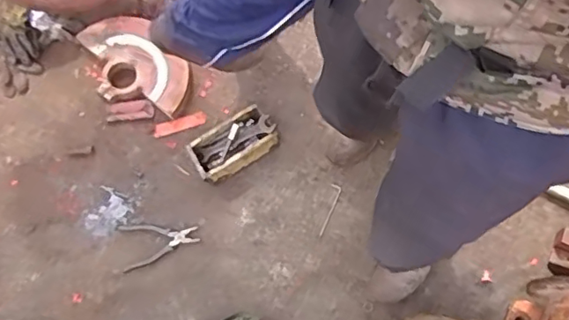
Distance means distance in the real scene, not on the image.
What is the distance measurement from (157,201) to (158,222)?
5.9cm

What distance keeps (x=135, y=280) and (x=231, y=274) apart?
22.9cm

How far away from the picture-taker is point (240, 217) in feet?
4.426

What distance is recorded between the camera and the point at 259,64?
1.462m

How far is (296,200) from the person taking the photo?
4.439ft

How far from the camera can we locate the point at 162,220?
1.383m

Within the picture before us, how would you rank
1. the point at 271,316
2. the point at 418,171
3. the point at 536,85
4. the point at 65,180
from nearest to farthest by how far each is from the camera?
1. the point at 536,85
2. the point at 418,171
3. the point at 271,316
4. the point at 65,180

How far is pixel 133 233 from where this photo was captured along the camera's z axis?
138.1cm

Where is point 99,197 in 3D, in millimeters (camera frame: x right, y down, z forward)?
(-442, 100, 1416)

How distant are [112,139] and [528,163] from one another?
1125mm

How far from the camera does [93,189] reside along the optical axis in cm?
142.3

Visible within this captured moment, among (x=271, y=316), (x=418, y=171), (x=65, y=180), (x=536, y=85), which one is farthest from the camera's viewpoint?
(x=65, y=180)

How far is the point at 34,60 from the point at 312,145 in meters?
0.723

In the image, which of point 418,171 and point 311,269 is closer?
point 418,171

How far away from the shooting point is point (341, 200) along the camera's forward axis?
53.17 inches

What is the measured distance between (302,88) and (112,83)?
473mm

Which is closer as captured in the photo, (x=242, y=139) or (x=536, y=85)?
(x=536, y=85)

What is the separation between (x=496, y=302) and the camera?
123.6 cm

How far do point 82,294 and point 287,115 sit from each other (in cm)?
65.5

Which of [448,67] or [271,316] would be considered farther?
[271,316]

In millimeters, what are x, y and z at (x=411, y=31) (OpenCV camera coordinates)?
(111, -109, 477)

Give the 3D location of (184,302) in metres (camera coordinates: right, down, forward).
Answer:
(-0.227, 0.335, 1.288)

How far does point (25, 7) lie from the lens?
1502 mm
